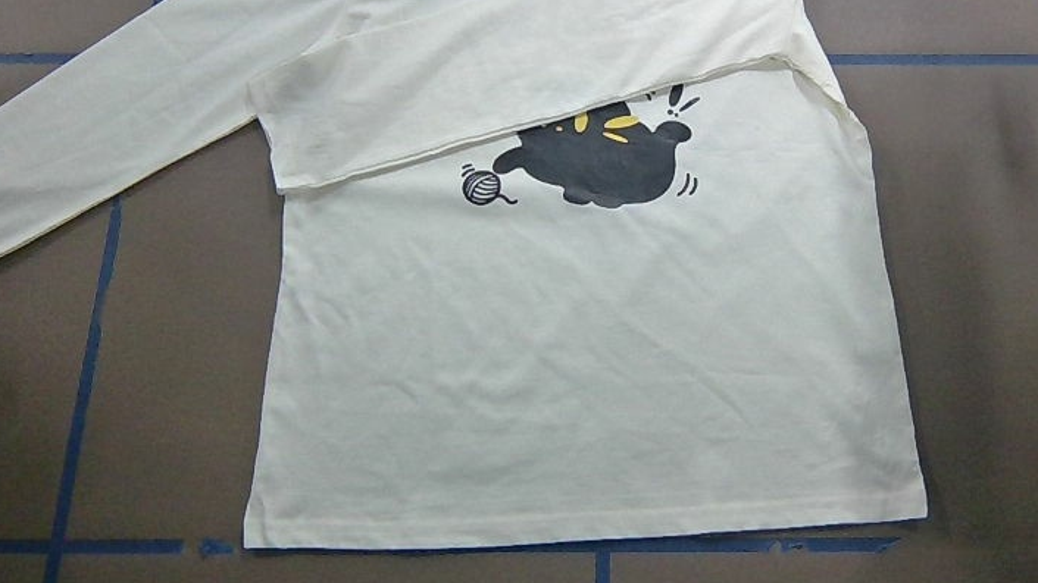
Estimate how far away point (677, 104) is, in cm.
88.1
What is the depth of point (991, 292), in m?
0.827
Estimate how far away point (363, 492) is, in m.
0.766
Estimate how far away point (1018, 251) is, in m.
0.839
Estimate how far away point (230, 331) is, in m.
0.813
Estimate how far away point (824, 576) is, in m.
0.753
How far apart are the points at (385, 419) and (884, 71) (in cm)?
50.7
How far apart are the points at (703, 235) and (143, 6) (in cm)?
53.3
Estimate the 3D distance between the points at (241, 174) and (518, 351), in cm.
28.0
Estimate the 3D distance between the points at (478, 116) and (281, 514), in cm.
34.5
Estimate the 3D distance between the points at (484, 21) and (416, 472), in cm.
38.4
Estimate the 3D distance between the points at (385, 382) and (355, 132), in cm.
21.1
